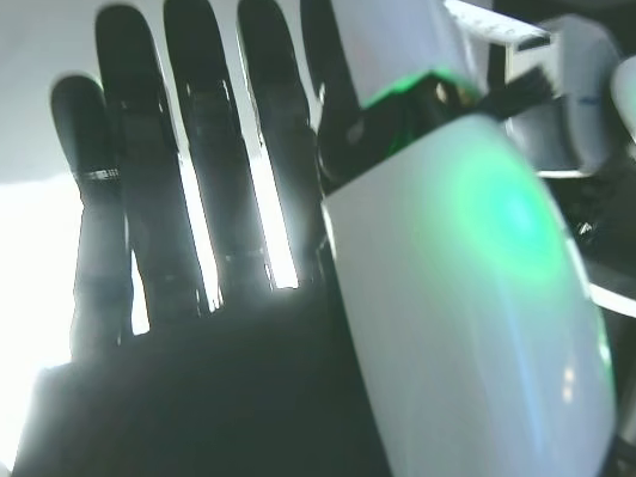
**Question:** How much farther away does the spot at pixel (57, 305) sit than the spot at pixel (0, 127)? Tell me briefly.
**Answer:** Just about 46 mm.

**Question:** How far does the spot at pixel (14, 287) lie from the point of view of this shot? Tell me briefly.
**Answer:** Approximately 298 mm.

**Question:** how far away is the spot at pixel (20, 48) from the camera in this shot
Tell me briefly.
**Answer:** Roughly 265 mm from the viewpoint.

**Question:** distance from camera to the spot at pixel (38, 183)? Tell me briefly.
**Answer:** Close to 289 mm.

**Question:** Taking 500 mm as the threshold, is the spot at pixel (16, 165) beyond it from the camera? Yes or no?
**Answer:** no

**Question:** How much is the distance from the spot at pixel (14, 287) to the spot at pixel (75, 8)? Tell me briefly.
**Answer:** About 216 mm, straight-line.

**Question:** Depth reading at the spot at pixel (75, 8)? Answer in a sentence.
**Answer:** I'd say 274 mm.

